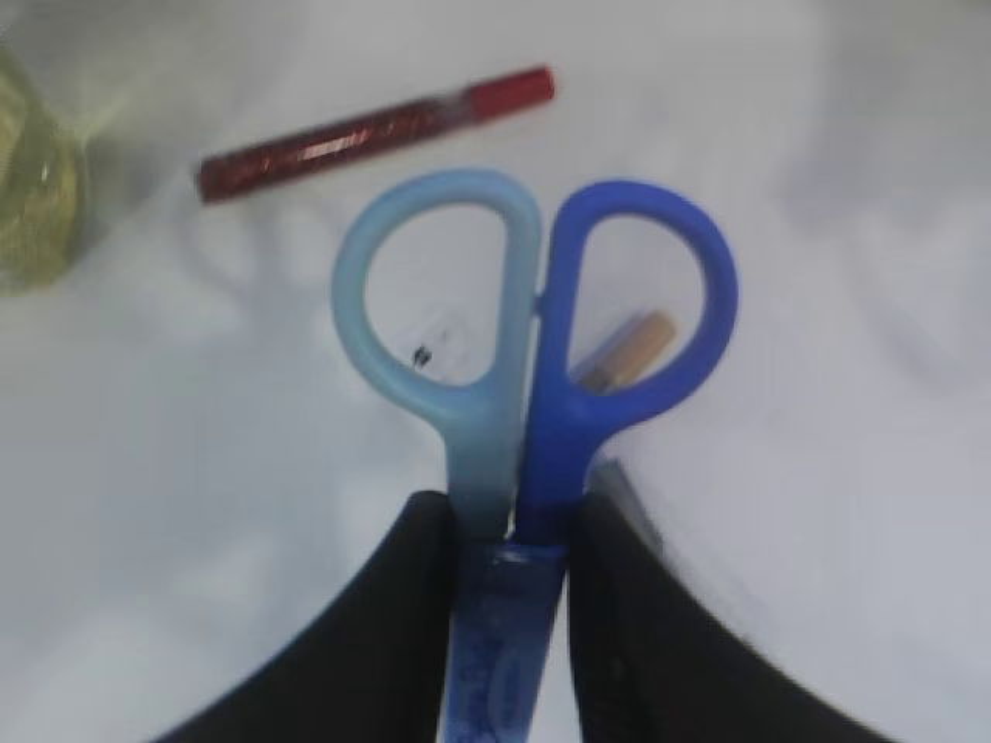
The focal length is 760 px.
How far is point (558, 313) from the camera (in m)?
0.103
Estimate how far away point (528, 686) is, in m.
0.121
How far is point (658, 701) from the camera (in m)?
0.067
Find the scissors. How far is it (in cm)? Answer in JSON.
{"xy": [517, 471], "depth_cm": 11.1}
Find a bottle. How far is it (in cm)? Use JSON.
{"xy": [39, 154], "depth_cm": 22.1}
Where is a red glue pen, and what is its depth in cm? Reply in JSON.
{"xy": [236, 174], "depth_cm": 25.6}
